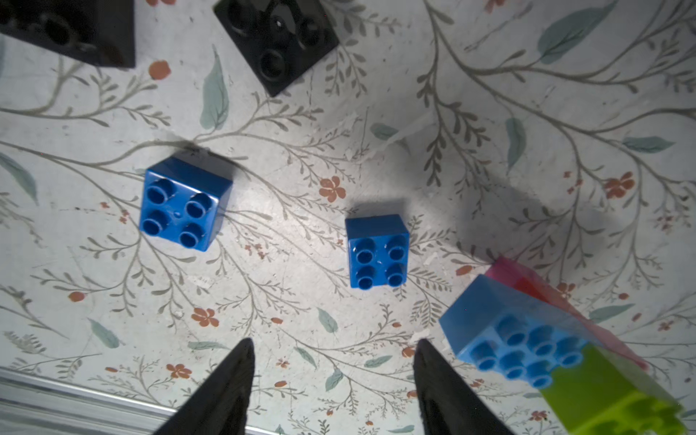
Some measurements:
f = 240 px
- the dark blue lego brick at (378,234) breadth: 3.1 cm
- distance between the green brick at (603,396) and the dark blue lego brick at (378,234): 10.6 cm
